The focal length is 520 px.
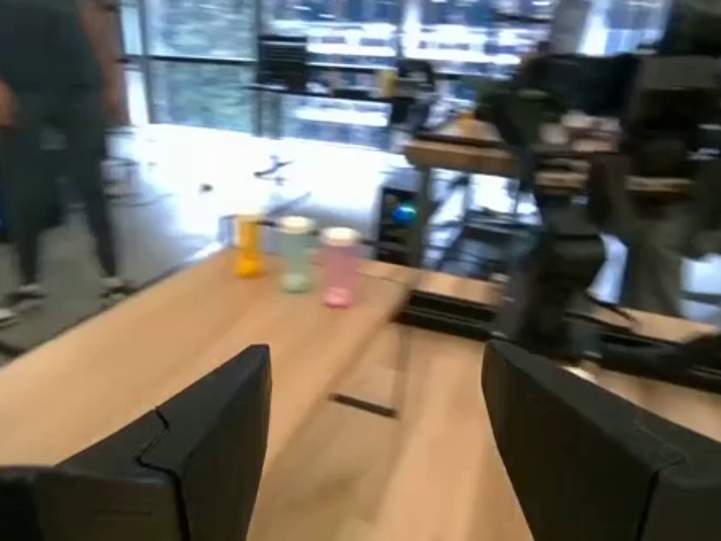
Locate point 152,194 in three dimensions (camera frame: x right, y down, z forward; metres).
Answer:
(-1.595, -0.583, 3.889)

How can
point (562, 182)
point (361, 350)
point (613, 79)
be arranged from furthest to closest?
point (613, 79) > point (562, 182) > point (361, 350)

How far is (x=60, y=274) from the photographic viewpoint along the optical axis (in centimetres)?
261.3

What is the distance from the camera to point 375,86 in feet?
13.893

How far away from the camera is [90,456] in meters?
0.059

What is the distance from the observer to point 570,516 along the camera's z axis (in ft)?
0.250

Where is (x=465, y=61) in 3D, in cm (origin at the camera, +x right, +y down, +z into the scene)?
(76.6, -152.9, 388.2)

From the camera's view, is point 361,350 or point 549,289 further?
point 549,289

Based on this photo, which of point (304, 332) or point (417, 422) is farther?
point (417, 422)

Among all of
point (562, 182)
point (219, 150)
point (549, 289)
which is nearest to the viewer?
point (562, 182)

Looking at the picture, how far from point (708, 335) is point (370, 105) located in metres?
3.990

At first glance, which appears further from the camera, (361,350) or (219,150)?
(219,150)

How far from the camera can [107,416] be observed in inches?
11.37

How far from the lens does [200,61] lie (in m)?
4.483

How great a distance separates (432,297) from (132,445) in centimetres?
69.1

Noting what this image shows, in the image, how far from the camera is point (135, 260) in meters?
2.835

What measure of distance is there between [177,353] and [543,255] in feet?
1.437

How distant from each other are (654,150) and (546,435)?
1.296 ft

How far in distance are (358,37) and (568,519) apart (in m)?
4.466

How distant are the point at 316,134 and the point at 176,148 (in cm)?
137.1

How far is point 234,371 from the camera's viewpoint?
90 mm

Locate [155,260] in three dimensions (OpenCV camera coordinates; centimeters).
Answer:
(-115.2, -5.8, 285.3)

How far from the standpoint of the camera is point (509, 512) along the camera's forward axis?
1.418ft
